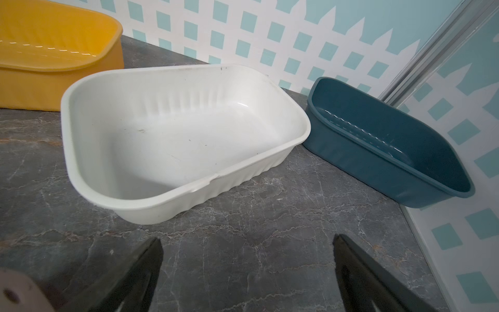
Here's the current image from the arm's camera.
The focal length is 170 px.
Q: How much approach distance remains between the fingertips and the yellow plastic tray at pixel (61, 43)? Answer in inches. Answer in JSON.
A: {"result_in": 10.7}
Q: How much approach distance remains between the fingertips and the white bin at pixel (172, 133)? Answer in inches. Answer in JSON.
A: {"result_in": 6.4}
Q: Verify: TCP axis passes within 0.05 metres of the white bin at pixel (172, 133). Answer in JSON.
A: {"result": false}
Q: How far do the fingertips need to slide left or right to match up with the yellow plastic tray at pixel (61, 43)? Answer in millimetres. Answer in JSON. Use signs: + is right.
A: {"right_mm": -313}
